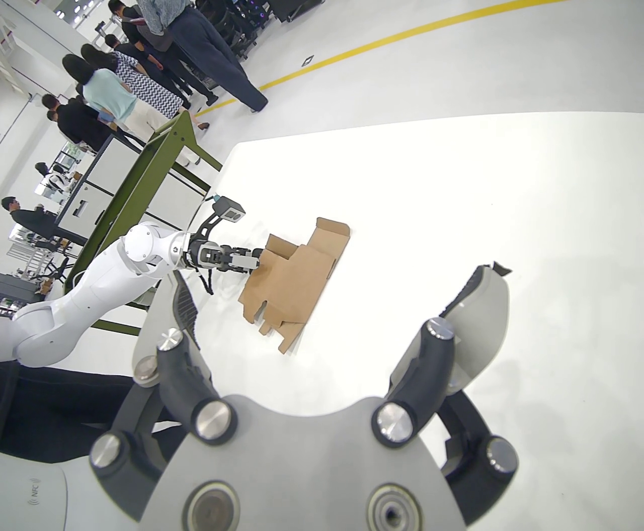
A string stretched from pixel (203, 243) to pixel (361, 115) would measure 1.46 m.
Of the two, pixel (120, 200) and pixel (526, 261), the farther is pixel (120, 200).
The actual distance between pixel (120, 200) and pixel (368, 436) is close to 1.18 m.
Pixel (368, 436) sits 0.06 m from the camera.
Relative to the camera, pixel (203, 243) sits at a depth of 0.46 m.
